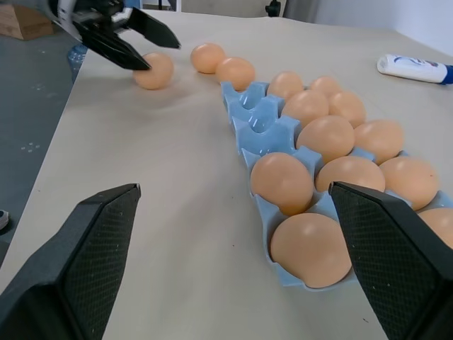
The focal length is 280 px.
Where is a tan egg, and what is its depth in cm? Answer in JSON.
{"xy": [307, 244], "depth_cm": 15.3}
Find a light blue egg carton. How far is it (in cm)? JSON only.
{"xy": [263, 131], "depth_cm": 27.6}
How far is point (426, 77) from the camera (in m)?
0.495
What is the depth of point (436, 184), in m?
0.198
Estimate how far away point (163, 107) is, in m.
0.310
